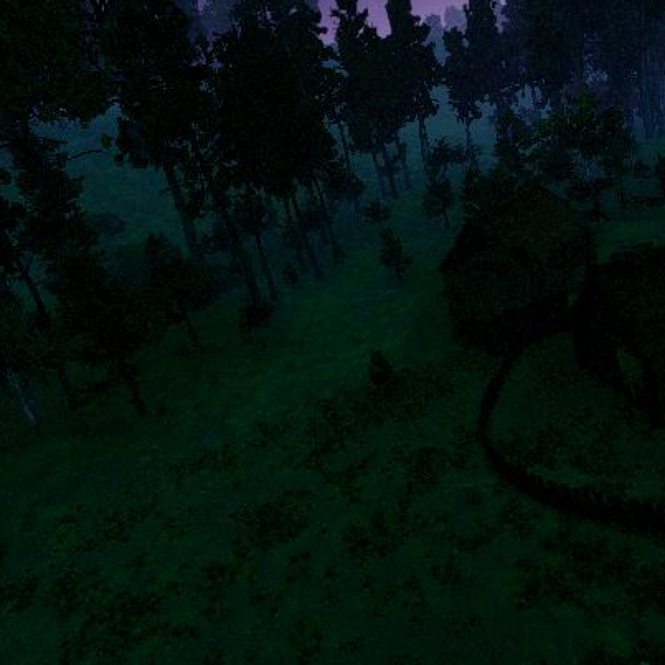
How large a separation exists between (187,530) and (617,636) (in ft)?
69.3

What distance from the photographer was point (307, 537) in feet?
86.1

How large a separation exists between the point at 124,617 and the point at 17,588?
8746 millimetres

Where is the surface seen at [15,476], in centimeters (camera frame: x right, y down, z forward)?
(-2175, 970, 3718)

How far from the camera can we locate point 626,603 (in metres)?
16.6

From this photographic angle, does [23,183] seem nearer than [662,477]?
No

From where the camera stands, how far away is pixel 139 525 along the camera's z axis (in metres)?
31.2

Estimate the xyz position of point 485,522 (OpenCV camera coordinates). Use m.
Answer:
(6.24, 7.62, 22.14)

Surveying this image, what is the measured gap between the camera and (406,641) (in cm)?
1933

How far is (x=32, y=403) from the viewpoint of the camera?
44.9 m

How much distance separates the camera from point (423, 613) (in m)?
20.1

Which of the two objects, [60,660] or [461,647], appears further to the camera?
[60,660]

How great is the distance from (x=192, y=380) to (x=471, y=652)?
33696mm

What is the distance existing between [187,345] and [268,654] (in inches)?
1385

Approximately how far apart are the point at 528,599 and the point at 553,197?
42168mm

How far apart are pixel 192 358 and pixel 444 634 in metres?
36.4

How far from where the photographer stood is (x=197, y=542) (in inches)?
1122

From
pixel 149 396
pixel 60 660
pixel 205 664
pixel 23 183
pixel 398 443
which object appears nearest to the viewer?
pixel 205 664

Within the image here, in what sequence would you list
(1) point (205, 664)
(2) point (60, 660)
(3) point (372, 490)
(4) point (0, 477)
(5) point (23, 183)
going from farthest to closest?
1. (5) point (23, 183)
2. (4) point (0, 477)
3. (3) point (372, 490)
4. (2) point (60, 660)
5. (1) point (205, 664)

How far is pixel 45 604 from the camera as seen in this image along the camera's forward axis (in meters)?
26.7

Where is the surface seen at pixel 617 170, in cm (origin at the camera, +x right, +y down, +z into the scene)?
(3710, -2118, 6709)

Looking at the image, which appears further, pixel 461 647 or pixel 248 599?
pixel 248 599

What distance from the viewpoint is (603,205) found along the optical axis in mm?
65180
